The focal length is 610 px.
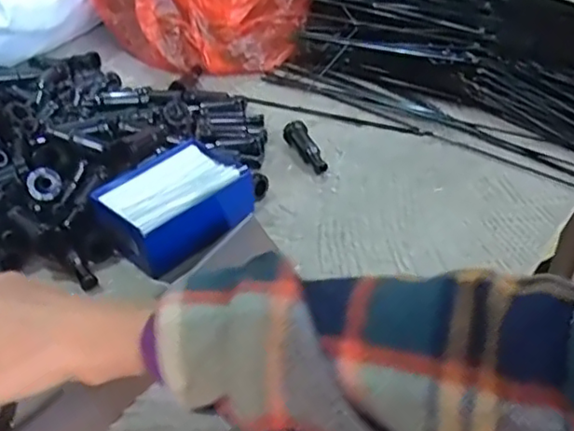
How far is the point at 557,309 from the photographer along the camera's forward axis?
26.4 centimetres

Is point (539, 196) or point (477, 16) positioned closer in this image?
point (539, 196)

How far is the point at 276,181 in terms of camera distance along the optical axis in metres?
0.570

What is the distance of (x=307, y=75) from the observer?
727 millimetres

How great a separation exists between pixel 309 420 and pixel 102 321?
118 mm

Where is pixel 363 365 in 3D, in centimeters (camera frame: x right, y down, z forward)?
(3.5, 6.8, 28.1)

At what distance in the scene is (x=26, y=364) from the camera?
296 mm

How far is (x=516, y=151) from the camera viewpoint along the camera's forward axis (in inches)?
23.00

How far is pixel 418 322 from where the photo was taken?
28.2 centimetres

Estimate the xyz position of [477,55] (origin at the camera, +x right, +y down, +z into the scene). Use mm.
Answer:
(212, -178, 682)

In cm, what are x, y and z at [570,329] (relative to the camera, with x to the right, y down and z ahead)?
(11.7, 4.7, 25.3)

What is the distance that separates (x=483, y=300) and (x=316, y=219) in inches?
10.17

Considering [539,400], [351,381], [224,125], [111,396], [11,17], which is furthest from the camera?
[11,17]

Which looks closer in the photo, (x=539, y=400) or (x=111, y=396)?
(x=539, y=400)

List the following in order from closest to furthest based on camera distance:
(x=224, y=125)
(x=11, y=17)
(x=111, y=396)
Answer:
(x=111, y=396) < (x=224, y=125) < (x=11, y=17)

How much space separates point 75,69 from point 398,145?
15.96 inches

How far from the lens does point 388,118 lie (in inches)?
26.03

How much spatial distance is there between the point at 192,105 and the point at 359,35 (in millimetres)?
234

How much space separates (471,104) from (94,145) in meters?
0.391

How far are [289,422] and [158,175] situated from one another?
0.278 meters

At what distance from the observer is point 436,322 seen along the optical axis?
0.280 m

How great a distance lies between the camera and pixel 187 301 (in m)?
0.303

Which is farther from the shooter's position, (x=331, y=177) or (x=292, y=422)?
(x=331, y=177)
